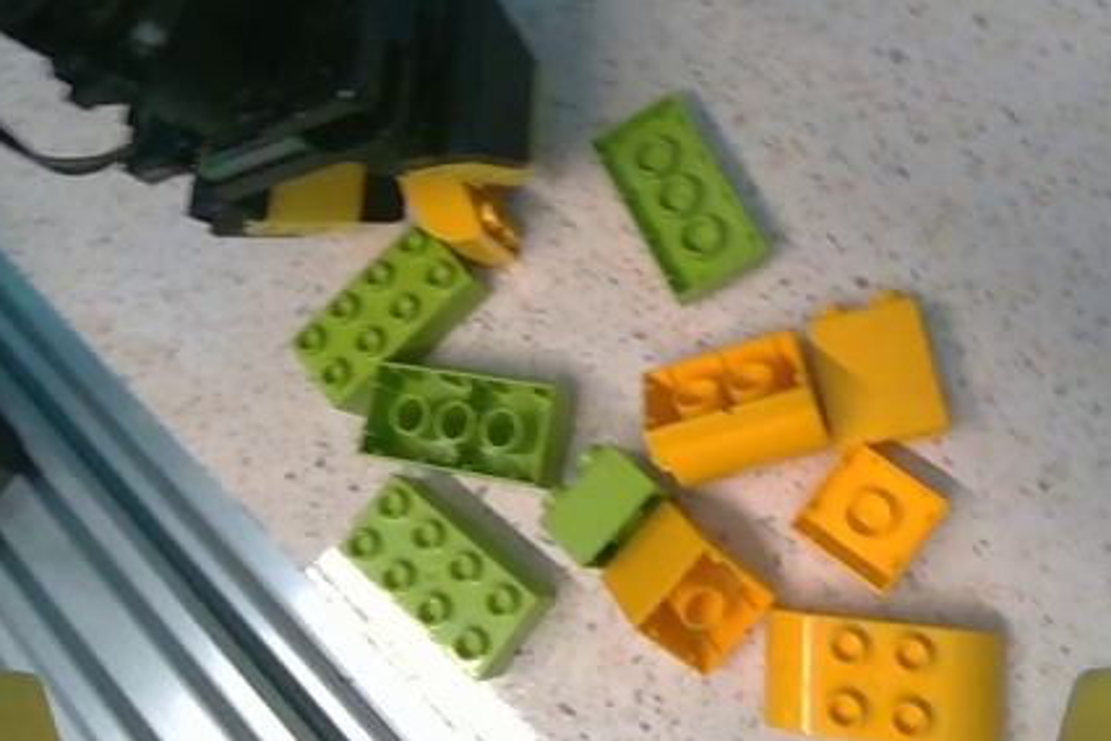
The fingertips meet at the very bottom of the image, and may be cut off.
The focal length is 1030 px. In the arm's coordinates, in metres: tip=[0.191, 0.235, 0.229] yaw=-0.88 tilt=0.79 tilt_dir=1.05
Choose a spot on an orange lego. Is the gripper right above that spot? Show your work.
Orange lego: pixel (728, 410)
Where the gripper would land: (801, 657)
Gap right in the image: about -0.013 m
Gap up in the image: about 0.067 m
Image right, in the arm's axes = (cos(yaw), sin(yaw)) = (cos(-0.88), sin(-0.88)) = (0.637, -0.771)
Image up, in the arm's axes = (-sin(yaw), cos(yaw)) = (0.771, 0.637)
Move = gap right * image right + gap up * image up = -0.013 * (0.637, -0.771) + 0.067 * (0.771, 0.637) = (0.043, 0.053) m
New position = tip + move = (0.191, 0.235) + (0.043, 0.053) = (0.234, 0.288) m
Length of the move = sqrt(0.043^2 + 0.053^2) = 0.068 m
Lined up (within 0.02 m)? 0.068 >= 0.02, so no
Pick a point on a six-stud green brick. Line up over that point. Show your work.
Six-stud green brick: pixel (410, 298)
Where the gripper would land: (801, 657)
Gap right in the image: about -0.116 m
Gap up in the image: about 0.113 m
Image right, in the arm's axes = (cos(yaw), sin(yaw)) = (cos(-0.88), sin(-0.88)) = (0.637, -0.771)
Image up, in the arm's axes = (-sin(yaw), cos(yaw)) = (0.771, 0.637)
Move = gap right * image right + gap up * image up = -0.116 * (0.637, -0.771) + 0.113 * (0.771, 0.637) = (0.013, 0.161) m
New position = tip + move = (0.191, 0.235) + (0.013, 0.161) = (0.204, 0.396) m
Length of the move = sqrt(0.013^2 + 0.161^2) = 0.162 m
Lined up before the move (within 0.02 m)? 0.162 >= 0.02, so no
